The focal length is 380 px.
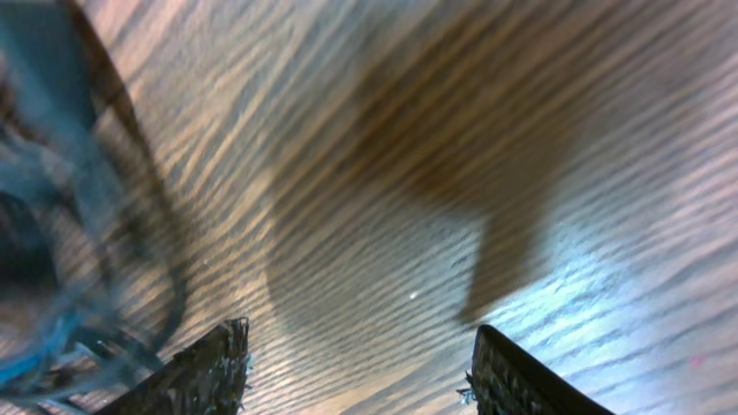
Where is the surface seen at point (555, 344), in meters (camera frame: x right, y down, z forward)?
(0.052, 0.038, 0.102)

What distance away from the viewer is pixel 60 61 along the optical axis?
0.310 feet

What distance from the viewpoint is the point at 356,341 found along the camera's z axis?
0.118 m

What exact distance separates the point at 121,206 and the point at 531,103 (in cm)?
11.6

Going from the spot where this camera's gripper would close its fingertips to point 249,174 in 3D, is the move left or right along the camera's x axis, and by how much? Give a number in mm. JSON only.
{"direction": "left", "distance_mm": 30}

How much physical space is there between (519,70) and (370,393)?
11.0cm

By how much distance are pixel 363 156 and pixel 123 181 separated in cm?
7.2

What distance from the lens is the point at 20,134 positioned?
0.354 ft

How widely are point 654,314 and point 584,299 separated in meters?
0.017

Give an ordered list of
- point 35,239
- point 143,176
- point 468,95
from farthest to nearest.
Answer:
point 35,239 → point 143,176 → point 468,95

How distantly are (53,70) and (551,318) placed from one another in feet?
0.478

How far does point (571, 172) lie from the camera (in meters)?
0.081

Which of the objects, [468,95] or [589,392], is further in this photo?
[589,392]

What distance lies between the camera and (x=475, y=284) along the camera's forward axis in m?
0.099

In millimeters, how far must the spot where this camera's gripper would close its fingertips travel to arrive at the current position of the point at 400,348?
25

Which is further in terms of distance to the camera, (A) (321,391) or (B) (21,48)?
(A) (321,391)

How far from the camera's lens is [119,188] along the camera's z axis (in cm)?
10.9

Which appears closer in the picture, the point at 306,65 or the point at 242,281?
the point at 306,65

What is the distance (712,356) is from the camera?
0.309 feet

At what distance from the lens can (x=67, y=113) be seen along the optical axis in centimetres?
10.1

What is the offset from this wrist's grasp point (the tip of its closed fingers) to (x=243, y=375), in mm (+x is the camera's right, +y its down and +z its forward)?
(-31, 9, 1)

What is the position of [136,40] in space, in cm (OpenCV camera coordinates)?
(-5.4, -3.9, 8.8)

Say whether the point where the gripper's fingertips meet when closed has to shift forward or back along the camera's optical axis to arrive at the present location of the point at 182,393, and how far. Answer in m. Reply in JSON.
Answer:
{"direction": "back", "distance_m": 0.031}

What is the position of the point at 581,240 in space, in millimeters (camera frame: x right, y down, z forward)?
(51, 8, 87)

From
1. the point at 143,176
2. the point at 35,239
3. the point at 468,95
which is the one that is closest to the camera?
the point at 468,95

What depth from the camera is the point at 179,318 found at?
130mm

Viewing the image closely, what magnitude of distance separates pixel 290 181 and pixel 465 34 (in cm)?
5.3
